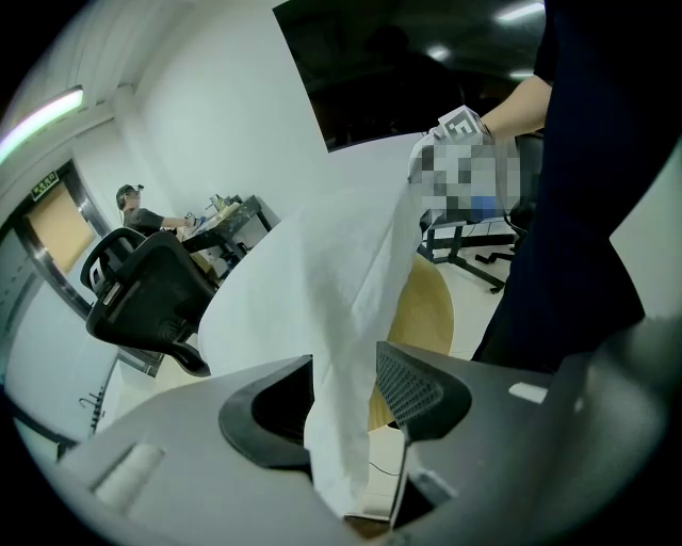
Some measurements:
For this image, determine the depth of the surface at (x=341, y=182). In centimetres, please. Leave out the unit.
108.5
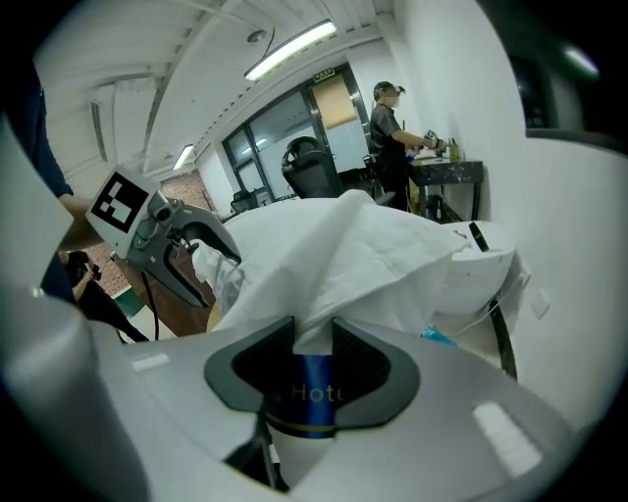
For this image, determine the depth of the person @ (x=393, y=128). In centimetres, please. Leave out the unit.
90.5
